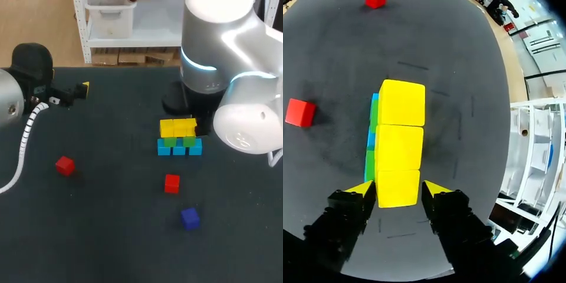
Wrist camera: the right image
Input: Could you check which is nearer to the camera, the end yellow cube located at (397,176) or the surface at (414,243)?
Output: end yellow cube located at (397,176)
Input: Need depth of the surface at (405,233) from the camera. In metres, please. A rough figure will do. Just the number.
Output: 0.19
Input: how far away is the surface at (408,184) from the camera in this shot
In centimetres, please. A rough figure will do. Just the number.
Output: 9
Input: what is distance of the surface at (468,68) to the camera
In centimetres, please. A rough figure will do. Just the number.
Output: 21
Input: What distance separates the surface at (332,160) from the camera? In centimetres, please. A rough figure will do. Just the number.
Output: 13
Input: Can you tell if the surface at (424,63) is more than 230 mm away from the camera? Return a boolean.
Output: false
